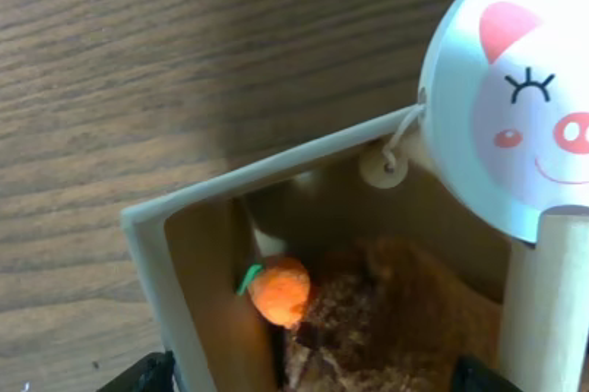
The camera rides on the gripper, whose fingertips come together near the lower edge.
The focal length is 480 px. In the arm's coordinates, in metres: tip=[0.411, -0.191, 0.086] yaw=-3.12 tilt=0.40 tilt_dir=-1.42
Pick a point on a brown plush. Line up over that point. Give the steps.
Brown plush: pixel (390, 356)
Where the gripper would land: (310, 316)
Offset right in the picture ≈ 0.022 m
Offset up in the picture ≈ -0.005 m
Picture right, in the arm's axes = (cos(yaw), sin(yaw)) = (cos(-3.12), sin(-3.12)) = (-1.000, -0.022)
Picture up, in the arm's axes = (-sin(yaw), cos(yaw)) = (0.022, -1.000)
Move = offset right × picture right + offset up × picture up = 0.022 × (-1.000, -0.022) + (-0.005) × (0.022, -1.000) = (-0.022, 0.005) m
Target = tip + move = (0.411, -0.191) + (-0.022, 0.005) = (0.389, -0.186) m
Length of the move = √((-0.022)² + 0.005²) = 0.023 m
Already lined up (within 0.02 m)? 0.023 ≥ 0.02, so no
